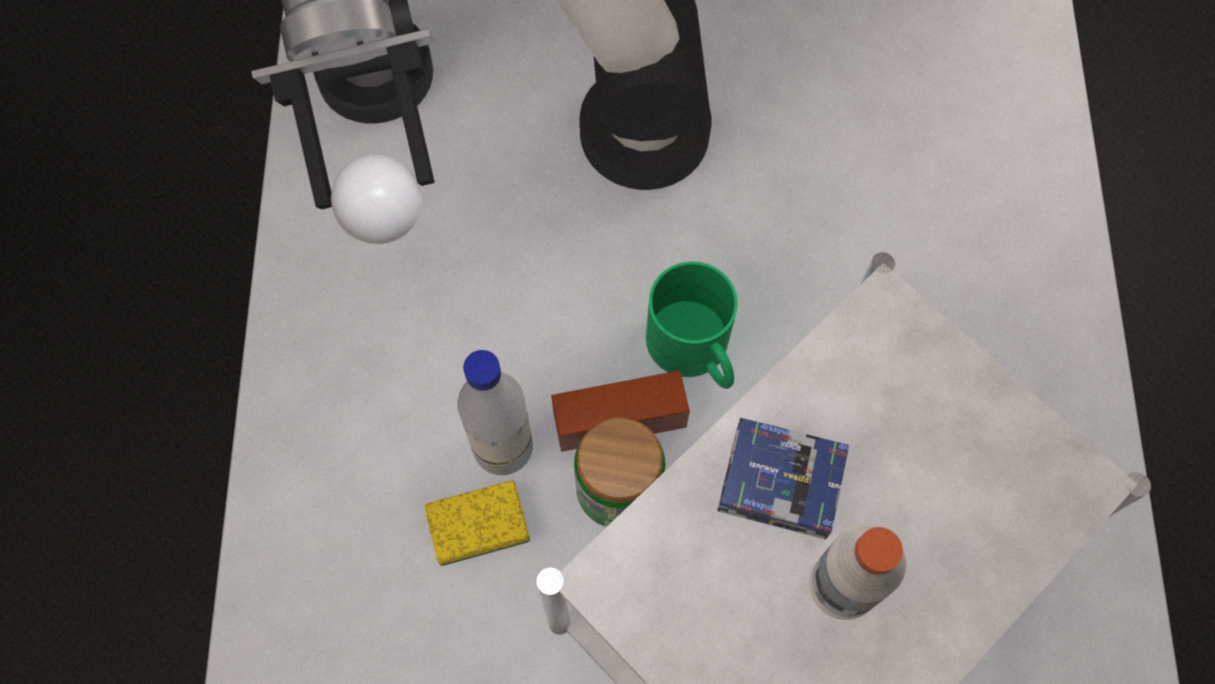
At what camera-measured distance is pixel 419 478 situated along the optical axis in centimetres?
122.2

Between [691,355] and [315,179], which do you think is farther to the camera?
[691,355]

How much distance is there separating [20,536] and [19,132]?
0.73m

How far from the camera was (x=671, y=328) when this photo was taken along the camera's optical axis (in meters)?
1.27

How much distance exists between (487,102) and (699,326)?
351 mm

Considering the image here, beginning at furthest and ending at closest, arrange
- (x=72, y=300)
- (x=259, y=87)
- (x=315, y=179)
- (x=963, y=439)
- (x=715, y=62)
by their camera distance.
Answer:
(x=259, y=87) > (x=72, y=300) > (x=715, y=62) > (x=963, y=439) > (x=315, y=179)

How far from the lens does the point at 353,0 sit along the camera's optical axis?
0.89 meters

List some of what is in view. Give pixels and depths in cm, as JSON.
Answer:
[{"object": "mug", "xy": [692, 315], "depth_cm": 128.1}, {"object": "bottle", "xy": [494, 415], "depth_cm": 107.4}]

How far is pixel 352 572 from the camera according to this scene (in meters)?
1.19

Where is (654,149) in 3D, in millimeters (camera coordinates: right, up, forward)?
(50, 203, 1314)

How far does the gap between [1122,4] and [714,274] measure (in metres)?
1.47

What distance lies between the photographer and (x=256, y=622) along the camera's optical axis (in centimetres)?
117.1

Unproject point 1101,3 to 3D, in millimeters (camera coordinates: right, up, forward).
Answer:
(908, 623, 2283)

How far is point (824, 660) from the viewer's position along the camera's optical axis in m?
0.94

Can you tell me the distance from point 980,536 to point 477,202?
635 mm

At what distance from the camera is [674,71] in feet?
3.84

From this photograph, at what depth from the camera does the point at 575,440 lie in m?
1.20

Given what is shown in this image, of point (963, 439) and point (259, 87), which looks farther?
point (259, 87)
